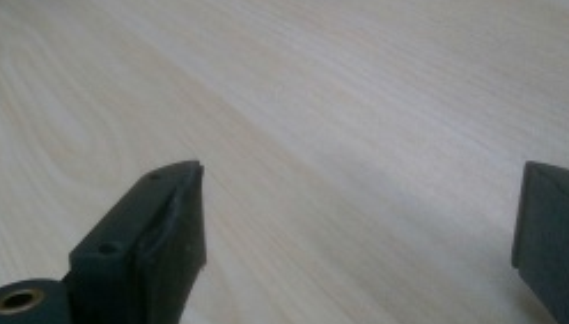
In this image, which is closer: pixel (487,99) or pixel (143,79)?
Answer:
Pixel (487,99)
Calculate the distance from pixel (549,122) to pixel (143,79). Use centimeters. Roughly is fine.
Answer:
15 cm
Pixel (343,111) to pixel (274,205), how far in centimeters? Roughly is fine.
Answer:
4 cm
What's the straight distance from pixel (338,65) over to pixel (49,251) in centimeters? Roughly is fine.
Answer:
13 cm
How far does pixel (343,111) lie from the point of view of this shot in centimeters? Roughly is fine.
Answer:
16 cm
i need the depth for pixel (338,65)
Use centimeters. Roughly is fine.
Answer:
17 cm
Depth reading at pixel (274,205) in centimeters? Roughly is fine.
Answer:
16 cm
Depth-wise, which is further back, pixel (49,251) or pixel (549,122)?
Answer:
Pixel (49,251)
